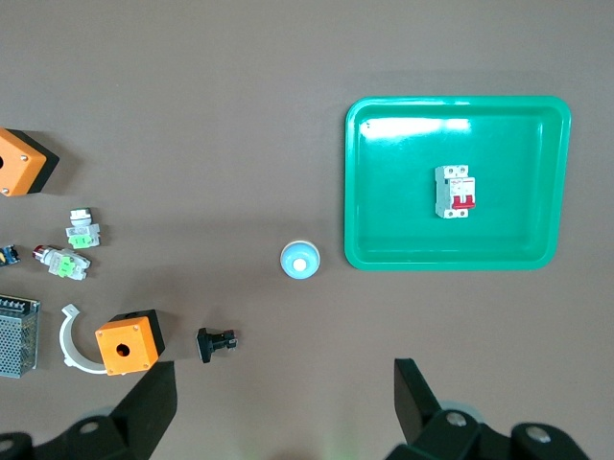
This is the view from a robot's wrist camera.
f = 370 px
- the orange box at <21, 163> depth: 524 millimetres
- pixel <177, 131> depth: 577 millimetres
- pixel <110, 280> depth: 624 millimetres
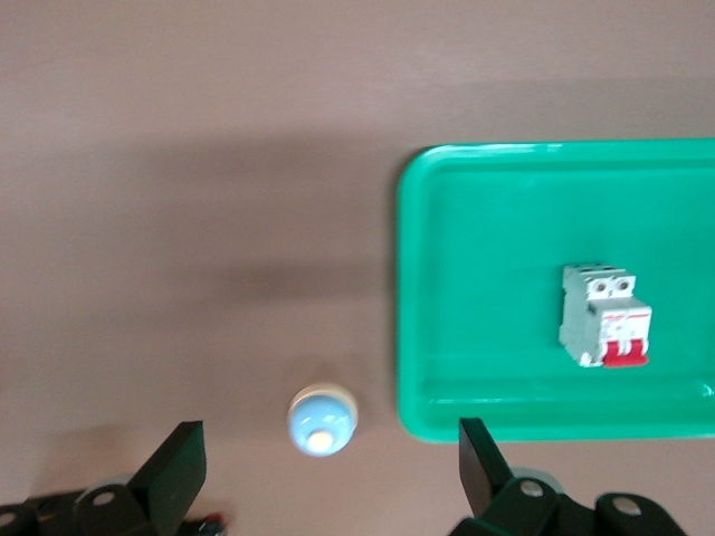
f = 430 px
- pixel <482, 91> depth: 324 millimetres
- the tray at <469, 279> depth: 373 millimetres
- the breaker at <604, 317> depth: 315 millimetres
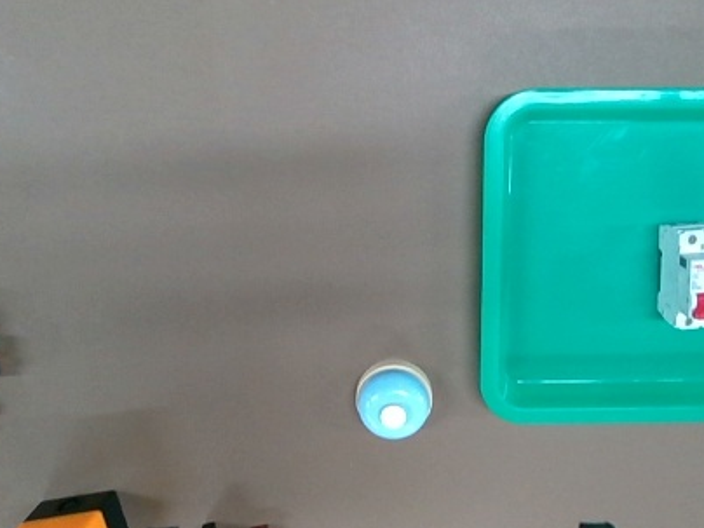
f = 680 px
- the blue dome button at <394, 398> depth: 532 millimetres
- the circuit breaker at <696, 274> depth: 456 millimetres
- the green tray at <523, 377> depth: 551 millimetres
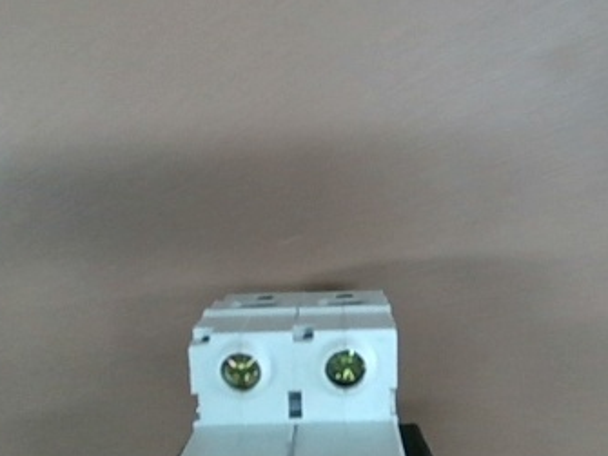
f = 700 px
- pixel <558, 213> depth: 176 millimetres
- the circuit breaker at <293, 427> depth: 126 millimetres
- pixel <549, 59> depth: 171 millimetres
